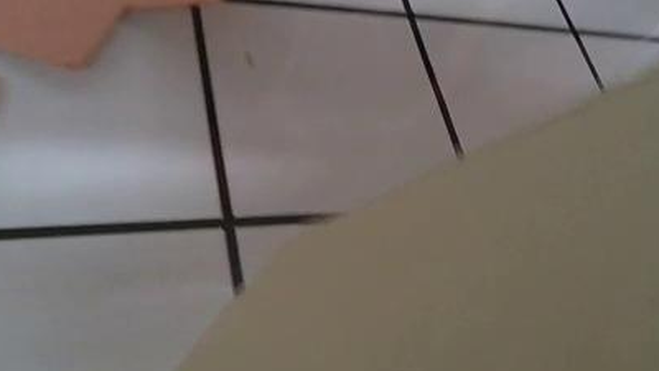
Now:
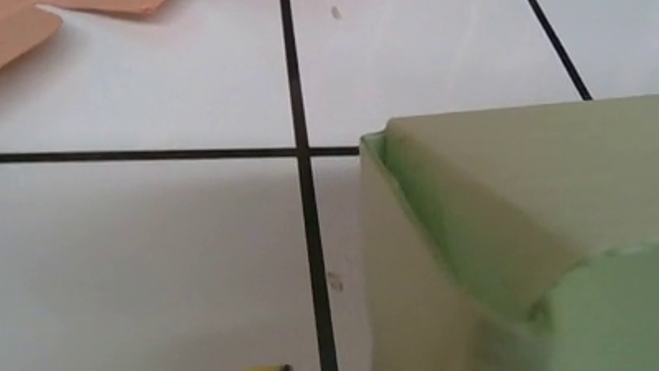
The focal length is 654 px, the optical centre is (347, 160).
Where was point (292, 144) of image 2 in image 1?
[217, 213]
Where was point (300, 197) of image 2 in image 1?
[229, 273]
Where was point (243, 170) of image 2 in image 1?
[176, 244]
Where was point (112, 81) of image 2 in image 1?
[38, 140]
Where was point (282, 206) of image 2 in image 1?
[215, 282]
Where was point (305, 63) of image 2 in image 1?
[224, 119]
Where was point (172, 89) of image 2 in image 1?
[100, 151]
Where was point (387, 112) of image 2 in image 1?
[300, 177]
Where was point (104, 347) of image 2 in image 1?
out of view
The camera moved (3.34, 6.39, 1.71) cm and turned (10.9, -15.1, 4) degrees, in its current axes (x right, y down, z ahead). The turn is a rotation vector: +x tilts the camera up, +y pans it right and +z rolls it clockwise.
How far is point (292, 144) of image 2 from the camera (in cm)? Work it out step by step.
Match in image 1: (217, 213)
Lens distortion: small
Corrected for the turn = (217, 213) rotated by (-10.9, 15.1, -4) degrees = (399, 344)
Disparity in y = 344 - 144 = 200 px
Pixels from centre = 344 - 160 = 184 px
Depth = (focal length × move down - pixels from centre × move ahead) / disparity = (654 × 6.39 - 184 × 1.71) / 200 = (4179.06 - 314.64) / 200 = 3864.42 / 200 = 19.3 cm
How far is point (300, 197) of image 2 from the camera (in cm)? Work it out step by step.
Match in image 1: (229, 273)
Lens distortion: small
Corrected for the turn = (229, 273) rotated by (-10.9, 15.1, -4) degrees = (415, 408)
Disparity in y = 408 - 197 = 211 px
Pixels from centre = 408 - 160 = 248 px
Depth = (focal length × move down - pixels from centre × move ahead) / disparity = (654 × 6.39 - 248 × 1.71) / 211 = (4179.06 - 424.08) / 211 = 3754.98 / 211 = 17.8 cm
